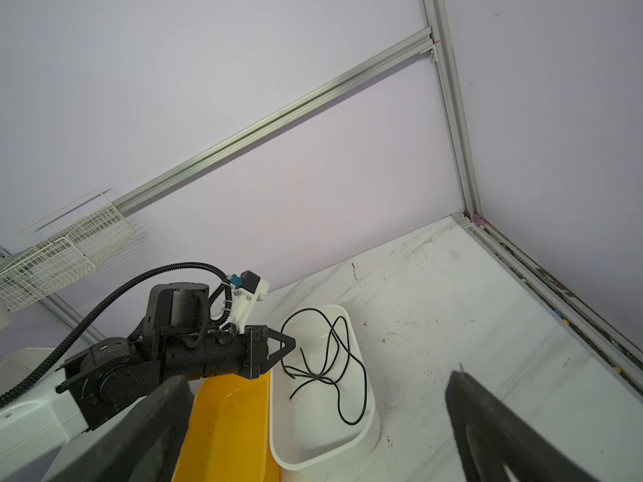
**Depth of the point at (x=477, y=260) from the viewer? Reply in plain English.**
I'd say 56.1 cm.

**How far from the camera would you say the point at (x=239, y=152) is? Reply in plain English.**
62.0 cm.

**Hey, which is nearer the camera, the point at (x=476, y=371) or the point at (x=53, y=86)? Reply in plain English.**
The point at (x=476, y=371) is nearer.

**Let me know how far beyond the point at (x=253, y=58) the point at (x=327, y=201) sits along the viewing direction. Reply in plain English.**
16.3 cm behind.

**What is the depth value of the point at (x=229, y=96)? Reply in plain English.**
That's 56.1 cm.

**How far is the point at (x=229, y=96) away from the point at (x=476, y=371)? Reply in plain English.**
Roughly 65.0 cm.

